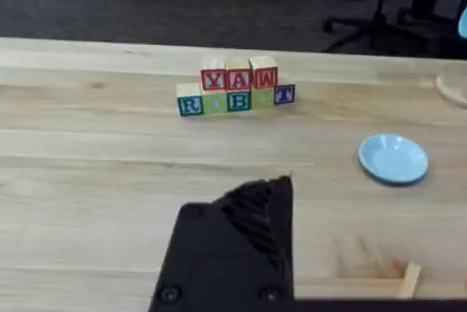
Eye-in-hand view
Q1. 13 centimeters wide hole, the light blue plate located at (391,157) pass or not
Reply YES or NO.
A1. YES

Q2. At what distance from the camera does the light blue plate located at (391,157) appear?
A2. 478 millimeters

